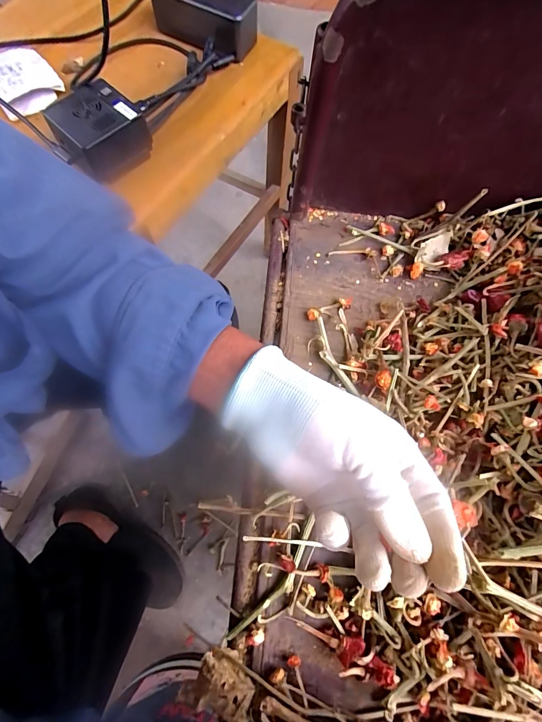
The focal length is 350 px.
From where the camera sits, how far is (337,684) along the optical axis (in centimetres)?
25.4

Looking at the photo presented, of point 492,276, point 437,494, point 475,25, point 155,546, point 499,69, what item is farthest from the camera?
point 155,546

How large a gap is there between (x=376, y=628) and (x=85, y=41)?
70.6cm

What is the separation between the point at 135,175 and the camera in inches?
15.43

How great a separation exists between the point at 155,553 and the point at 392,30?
0.745 meters

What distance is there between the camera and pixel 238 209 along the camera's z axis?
3.055 ft

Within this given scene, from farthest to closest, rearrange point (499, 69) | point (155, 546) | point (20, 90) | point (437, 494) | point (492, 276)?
point (155, 546) > point (20, 90) > point (492, 276) > point (499, 69) > point (437, 494)

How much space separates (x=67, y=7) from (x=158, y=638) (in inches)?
39.66

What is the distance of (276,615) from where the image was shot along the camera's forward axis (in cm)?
26.3

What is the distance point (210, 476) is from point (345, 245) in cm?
50.7

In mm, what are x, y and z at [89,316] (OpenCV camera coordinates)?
(-138, -34, 263)

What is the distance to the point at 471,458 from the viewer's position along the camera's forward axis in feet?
0.897

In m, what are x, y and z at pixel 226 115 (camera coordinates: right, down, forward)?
(-0.054, -0.299, 0.421)

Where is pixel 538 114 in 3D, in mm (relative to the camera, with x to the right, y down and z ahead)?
(211, -194, 272)

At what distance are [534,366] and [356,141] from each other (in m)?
0.243

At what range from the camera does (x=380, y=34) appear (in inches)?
8.97

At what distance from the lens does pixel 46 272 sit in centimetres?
25.2

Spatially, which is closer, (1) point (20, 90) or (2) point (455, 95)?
(2) point (455, 95)

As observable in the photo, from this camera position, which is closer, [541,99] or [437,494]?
[437,494]

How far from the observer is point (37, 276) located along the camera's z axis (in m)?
0.252

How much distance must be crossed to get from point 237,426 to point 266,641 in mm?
173

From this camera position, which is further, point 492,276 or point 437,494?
point 492,276

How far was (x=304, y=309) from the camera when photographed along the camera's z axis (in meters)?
0.350
